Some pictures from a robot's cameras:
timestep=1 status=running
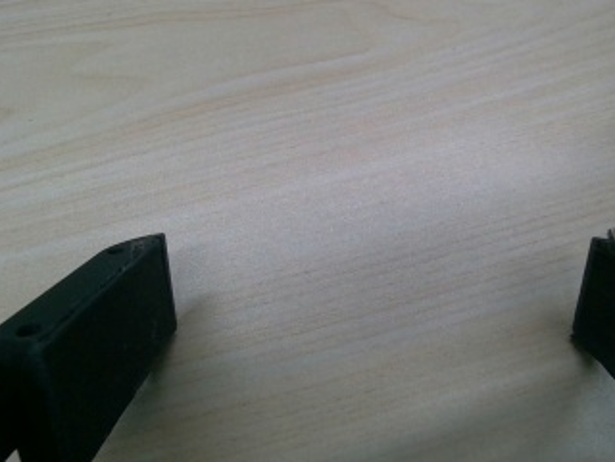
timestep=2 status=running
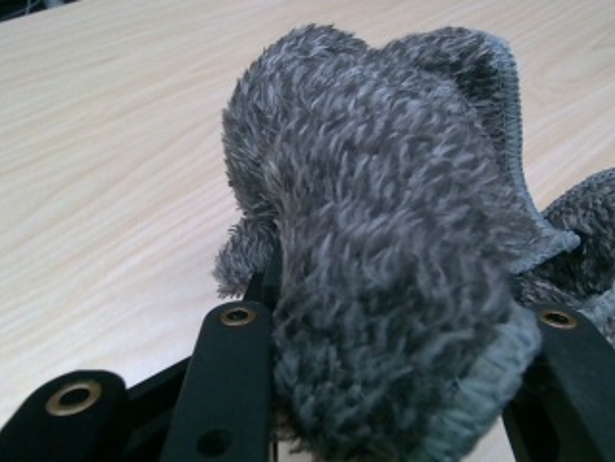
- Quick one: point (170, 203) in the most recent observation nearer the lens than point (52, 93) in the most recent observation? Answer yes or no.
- Yes.
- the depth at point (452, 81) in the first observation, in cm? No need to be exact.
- Point (452, 81) in the first observation sits about 13cm away.
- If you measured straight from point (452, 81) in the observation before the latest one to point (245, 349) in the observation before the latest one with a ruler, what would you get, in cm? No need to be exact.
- Close to 10cm.
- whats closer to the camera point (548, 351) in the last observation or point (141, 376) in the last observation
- Should be point (548, 351) in the last observation.
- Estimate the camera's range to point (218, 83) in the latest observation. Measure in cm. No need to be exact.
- Around 31cm.
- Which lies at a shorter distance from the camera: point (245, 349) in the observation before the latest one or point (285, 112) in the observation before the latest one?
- Point (245, 349) in the observation before the latest one is in front.
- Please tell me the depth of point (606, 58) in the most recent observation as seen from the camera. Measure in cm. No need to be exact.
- Roughly 32cm.
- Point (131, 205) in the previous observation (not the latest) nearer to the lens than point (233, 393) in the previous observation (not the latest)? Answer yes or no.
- No.
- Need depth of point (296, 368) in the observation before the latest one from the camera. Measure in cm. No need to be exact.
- Looks like 10cm.
